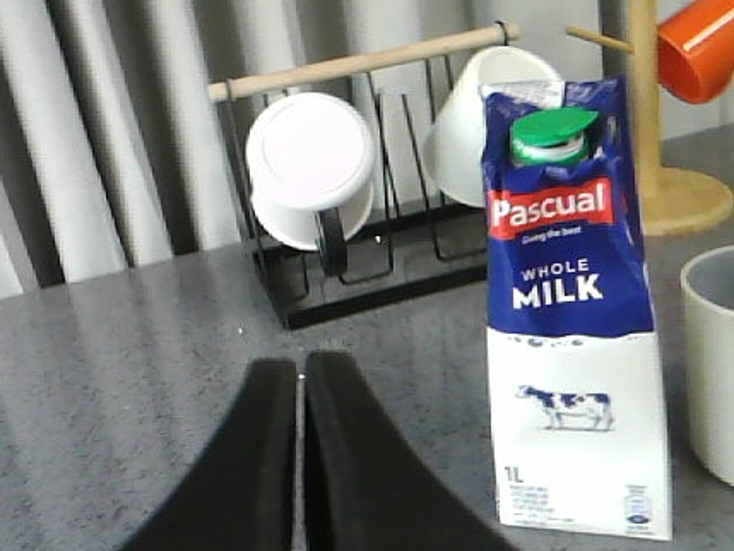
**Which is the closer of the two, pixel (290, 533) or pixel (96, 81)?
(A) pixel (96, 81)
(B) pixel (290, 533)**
B

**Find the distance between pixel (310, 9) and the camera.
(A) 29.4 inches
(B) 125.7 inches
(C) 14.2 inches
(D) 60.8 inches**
A

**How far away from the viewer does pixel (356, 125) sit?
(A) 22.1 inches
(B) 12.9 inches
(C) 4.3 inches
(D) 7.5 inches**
A

